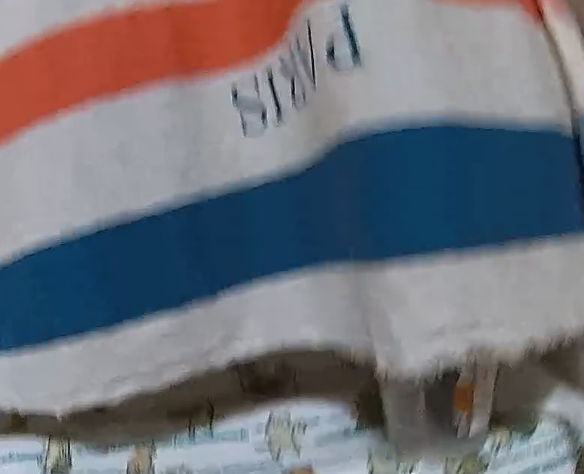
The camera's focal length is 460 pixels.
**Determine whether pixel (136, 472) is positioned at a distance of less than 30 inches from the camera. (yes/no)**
yes

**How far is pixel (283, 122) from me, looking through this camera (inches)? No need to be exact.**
11

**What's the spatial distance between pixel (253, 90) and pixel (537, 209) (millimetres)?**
185

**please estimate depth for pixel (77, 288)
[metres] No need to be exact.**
0.26

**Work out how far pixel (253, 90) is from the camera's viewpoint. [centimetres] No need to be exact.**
29

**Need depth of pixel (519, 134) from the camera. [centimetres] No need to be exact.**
22

